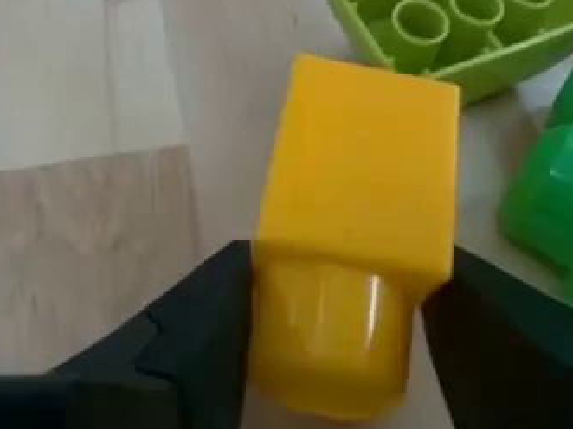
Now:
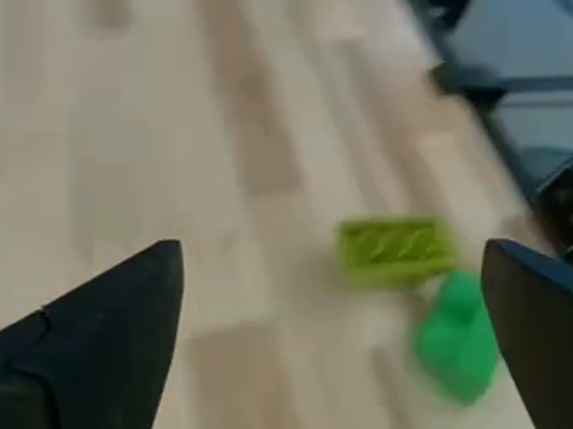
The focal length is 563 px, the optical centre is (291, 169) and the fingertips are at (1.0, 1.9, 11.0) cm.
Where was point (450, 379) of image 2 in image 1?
out of view
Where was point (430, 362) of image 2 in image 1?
[534, 238]
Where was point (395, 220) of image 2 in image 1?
out of view
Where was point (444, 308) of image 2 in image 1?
out of view
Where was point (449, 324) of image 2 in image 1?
out of view
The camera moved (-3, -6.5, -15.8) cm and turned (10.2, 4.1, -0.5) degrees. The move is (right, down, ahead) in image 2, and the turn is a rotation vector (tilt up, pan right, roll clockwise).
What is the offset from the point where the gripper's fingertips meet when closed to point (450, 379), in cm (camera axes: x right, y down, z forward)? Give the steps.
In image 1: out of view, so can't triangulate
Estimated depth ≈ 27.0 cm
Right of the camera = (x − centre x) × depth ÷ focal length = (450 − 291) × 27.0 ÷ 563 = 7.6 cm
Down from the camera = (y − centre y) × depth ÷ focal length = (379 − 169) × 27.0 ÷ 563 = 10.1 cm
From the fingertips = (right, down, depth) − fingertips = (7.6, 10.1, 27.0) − (1.0, 1.9, 11.0) = (6.6, 8.2, 16.0) cm
Between the fingers? no
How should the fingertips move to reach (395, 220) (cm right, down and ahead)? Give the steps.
In image 1: out of view, so can't triangulate
Estimated depth ≈ 31.4 cm
Right of the camera = (x − centre x) × depth ÷ focal length = (395 − 291) × 31.4 ÷ 563 = 5.8 cm
Down from the camera = (y − centre y) × depth ÷ focal length = (220 − 169) × 31.4 ÷ 563 = 2.8 cm
From the fingertips = (right, down, depth) − fingertips = (5.8, 2.8, 31.4) − (1.0, 1.9, 11.0) = (4.8, 0.9, 20.4) cm
Between the fingers? no
